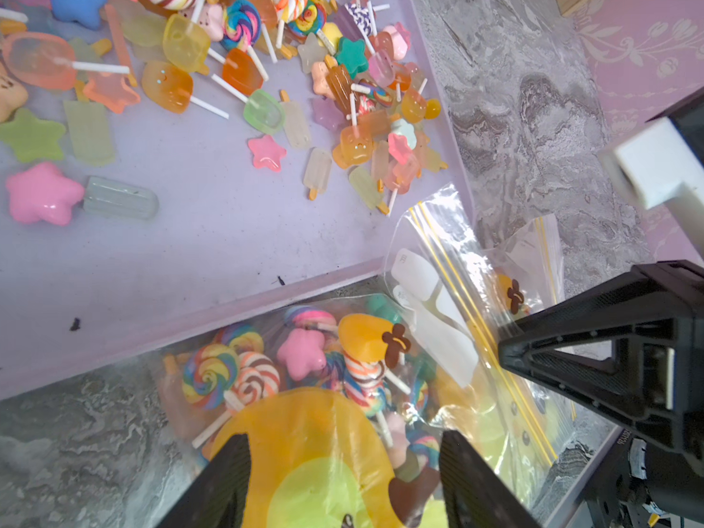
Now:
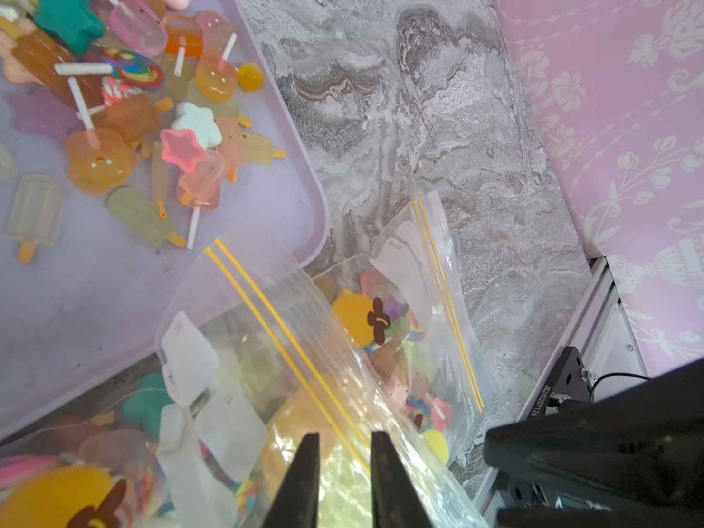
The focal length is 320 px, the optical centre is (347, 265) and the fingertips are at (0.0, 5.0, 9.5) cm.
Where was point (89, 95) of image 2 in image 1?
[356, 105]
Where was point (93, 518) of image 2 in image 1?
[394, 337]
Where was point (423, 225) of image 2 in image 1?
[542, 239]
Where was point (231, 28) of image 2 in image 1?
[424, 75]
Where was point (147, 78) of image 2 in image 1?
[387, 99]
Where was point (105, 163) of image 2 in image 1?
[362, 147]
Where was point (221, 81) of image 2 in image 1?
[419, 108]
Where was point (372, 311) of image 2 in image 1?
[511, 288]
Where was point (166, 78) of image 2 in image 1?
[393, 101]
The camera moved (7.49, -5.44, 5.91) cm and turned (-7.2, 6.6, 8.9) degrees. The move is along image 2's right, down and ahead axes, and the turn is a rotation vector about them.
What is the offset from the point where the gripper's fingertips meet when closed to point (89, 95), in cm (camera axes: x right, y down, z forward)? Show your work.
Match in image 1: (356, 105)
Lens distortion: small
With the camera's turn undone = (356, 105) rotated by (7.2, -6.6, -8.9) degrees = (288, 53)
Disparity in x = 288 - 89 = 199 px
Pixels from centre = 288 - 347 = -59 px
Depth = (focal length * move right - pixels from centre * move ahead) / disparity = (320 * 7.49 - (-59) * 5.91) / 199 = (2396.8 - (-348.69)) / 199 = 2745.49 / 199 = 13.8 cm
Right of the camera ≈ -11.1 cm
Down from the camera ≈ -6.9 cm
Offset = (right, down, depth) - fingertips = (-11.1, -6.9, 13.8) - (0.0, 5.0, 9.5) = (-11.1, -11.9, 4.3) cm
If I closed now, would that point be between the fingertips? no
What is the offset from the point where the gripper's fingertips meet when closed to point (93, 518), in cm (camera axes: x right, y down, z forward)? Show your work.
Match in image 1: (394, 337)
Lens distortion: small
With the camera's turn undone = (394, 337) rotated by (7.2, -6.6, -8.9) degrees = (364, 290)
Disparity in x = 364 - 93 = 271 px
Pixels from centre = 364 - 347 = 17 px
Depth = (focal length * move right - pixels from centre * move ahead) / disparity = (320 * 7.49 - 17 * 5.91) / 271 = (2396.8 - 100.47) / 271 = 2296.33 / 271 = 8.5 cm
Right of the camera ≈ -6.7 cm
Down from the camera ≈ 6.3 cm
Offset = (right, down, depth) - fingertips = (-6.7, 6.3, 8.5) - (0.0, 5.0, 9.5) = (-6.7, 1.3, -1.0) cm
If I closed now, would that point be between the fingertips? no
